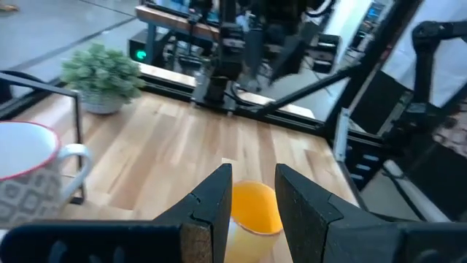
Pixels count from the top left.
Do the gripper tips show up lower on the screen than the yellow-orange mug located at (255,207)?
no

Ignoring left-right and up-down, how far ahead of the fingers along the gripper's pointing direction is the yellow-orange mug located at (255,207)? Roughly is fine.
~19 cm

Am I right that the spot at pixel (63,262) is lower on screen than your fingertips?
yes

